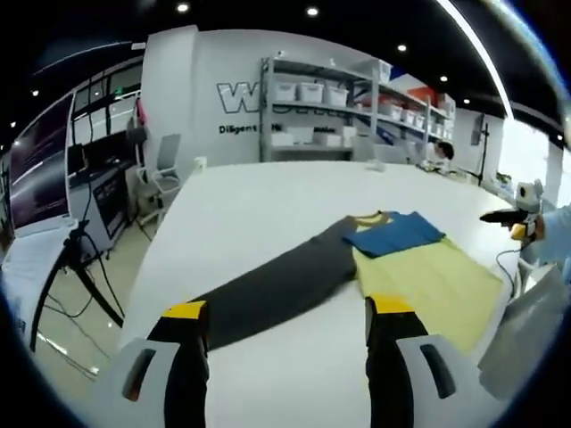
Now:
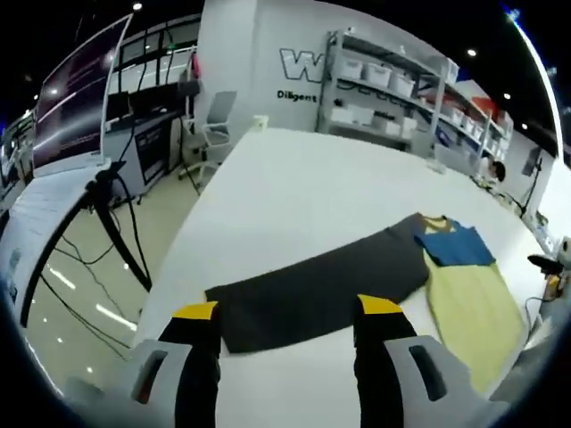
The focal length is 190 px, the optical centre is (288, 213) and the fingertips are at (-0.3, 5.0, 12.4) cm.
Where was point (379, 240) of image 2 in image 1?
[303, 250]
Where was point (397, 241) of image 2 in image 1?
[322, 246]
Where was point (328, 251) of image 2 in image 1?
[256, 268]
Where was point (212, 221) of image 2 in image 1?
[169, 256]
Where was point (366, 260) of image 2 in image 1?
[290, 269]
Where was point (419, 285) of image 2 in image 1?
[347, 281]
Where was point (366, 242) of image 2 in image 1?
[289, 254]
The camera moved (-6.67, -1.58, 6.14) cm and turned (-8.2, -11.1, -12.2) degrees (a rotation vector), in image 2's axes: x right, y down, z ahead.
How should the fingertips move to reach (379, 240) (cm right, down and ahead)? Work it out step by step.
In image 1: (303, 250)
Lens distortion: too large to triangulate
Depth ≈ 30.2 cm
Right of the camera ≈ 15.9 cm
Down from the camera ≈ 4.7 cm
From the fingertips = (right, down, depth) − fingertips = (15.9, 4.7, 30.2) − (-0.3, 5.0, 12.4) = (16.2, -0.3, 17.8) cm
Between the fingers? no
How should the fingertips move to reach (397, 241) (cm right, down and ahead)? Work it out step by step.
In image 1: (322, 246)
Lens distortion: too large to triangulate
Depth ≈ 30.3 cm
Right of the camera ≈ 19.9 cm
Down from the camera ≈ 5.1 cm
From the fingertips = (right, down, depth) − fingertips = (19.9, 5.1, 30.3) − (-0.3, 5.0, 12.4) = (20.2, 0.1, 17.9) cm
Between the fingers? no
